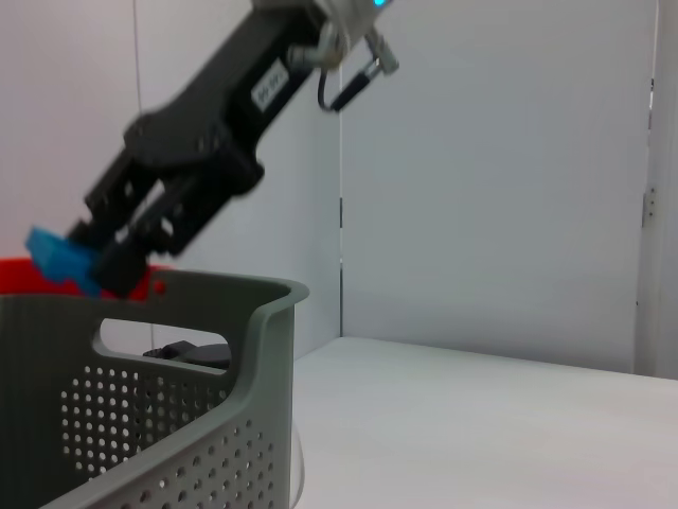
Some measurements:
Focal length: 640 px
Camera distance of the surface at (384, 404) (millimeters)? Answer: 675 mm
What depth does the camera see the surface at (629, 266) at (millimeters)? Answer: 795 mm
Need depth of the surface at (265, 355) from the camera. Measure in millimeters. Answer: 299 mm
